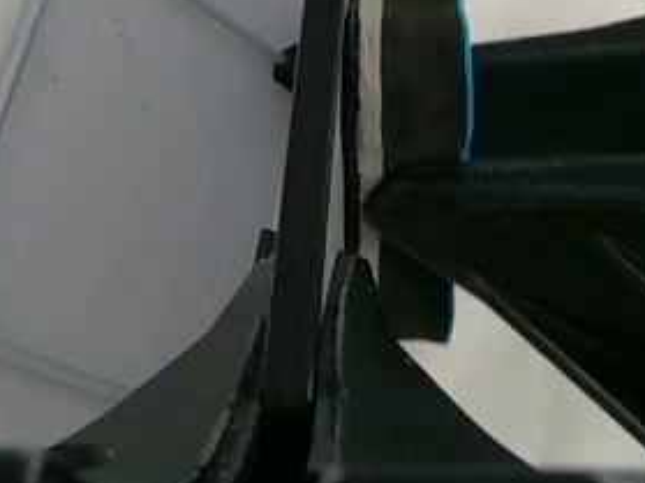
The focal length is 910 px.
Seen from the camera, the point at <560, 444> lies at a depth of 44.9 cm.
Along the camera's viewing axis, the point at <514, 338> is 43.9 cm out.
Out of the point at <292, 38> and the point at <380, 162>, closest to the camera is the point at <380, 162>.
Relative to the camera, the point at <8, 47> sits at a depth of 26.9 cm.
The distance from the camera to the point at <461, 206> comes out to 15.0 cm.
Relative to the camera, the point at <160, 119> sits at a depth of 30.7 cm.
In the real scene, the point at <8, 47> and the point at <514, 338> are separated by 27.2 cm, point to point.
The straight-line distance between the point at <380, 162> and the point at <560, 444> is 33.3 cm.
